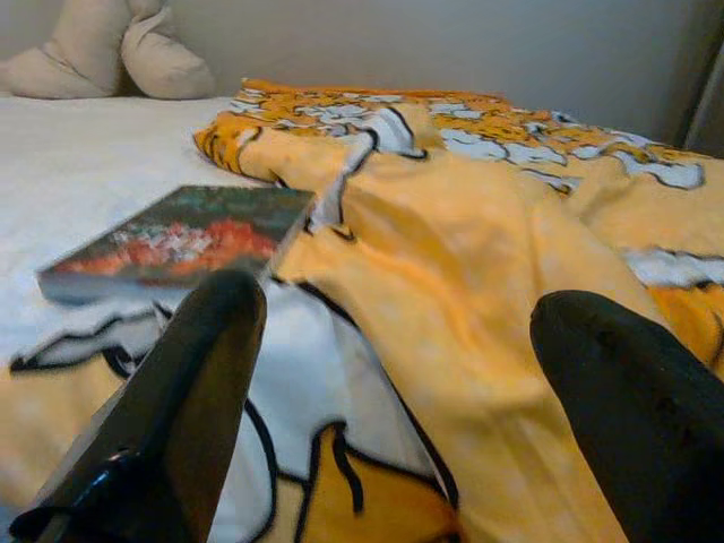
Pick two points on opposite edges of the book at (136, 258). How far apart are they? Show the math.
Real size ≈ 22.8 cm
Endpoints: (43, 294), (307, 193)
Apparent size = √((307 - 43)² + (294 - 193)²) = 283 px
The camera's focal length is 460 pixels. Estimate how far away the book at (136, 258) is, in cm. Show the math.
Distance from the camera = focal length · real size / apparent size = 460 · 22.8 / 283 = 37.1 cm
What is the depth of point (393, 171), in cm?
33.9
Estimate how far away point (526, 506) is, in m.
0.212
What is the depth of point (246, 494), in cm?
21.6
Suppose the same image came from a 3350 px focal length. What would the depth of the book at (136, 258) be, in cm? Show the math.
Distance from the camera = focal length · real size / apparent size = 3350 · 22.8 / 283 = 269.9 cm
